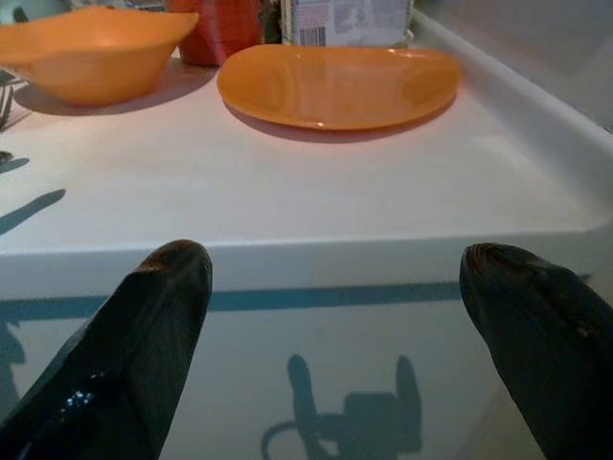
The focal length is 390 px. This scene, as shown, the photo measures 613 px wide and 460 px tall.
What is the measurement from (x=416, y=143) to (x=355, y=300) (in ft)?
0.40

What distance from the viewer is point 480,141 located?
27.3 cm

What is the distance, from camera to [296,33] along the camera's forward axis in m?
0.43

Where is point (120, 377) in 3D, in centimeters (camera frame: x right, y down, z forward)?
(-2.7, 2.2, 5.7)

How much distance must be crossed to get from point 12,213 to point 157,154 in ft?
0.30

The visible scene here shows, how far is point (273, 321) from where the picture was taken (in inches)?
9.63

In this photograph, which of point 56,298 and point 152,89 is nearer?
point 56,298

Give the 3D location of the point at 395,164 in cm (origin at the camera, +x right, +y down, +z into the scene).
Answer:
(5.7, -4.0, 25.2)

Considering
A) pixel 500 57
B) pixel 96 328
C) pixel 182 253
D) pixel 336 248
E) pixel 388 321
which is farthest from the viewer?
pixel 500 57

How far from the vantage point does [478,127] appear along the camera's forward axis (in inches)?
11.40

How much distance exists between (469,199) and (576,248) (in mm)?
58

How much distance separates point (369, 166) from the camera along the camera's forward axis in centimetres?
25.1

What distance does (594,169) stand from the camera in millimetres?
210

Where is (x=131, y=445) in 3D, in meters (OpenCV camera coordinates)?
(-0.028, 0.035, 0.061)

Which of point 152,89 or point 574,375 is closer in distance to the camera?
point 574,375

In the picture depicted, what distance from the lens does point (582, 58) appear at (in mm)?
224

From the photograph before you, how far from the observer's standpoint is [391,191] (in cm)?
22.8

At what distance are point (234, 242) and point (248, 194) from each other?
4.4cm

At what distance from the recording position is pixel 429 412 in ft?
1.11

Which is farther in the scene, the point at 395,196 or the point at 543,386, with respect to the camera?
the point at 395,196

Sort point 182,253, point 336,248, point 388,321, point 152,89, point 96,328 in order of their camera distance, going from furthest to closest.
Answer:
point 152,89, point 388,321, point 336,248, point 182,253, point 96,328

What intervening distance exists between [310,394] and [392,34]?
15.17 inches

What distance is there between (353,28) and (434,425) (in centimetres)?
41.5
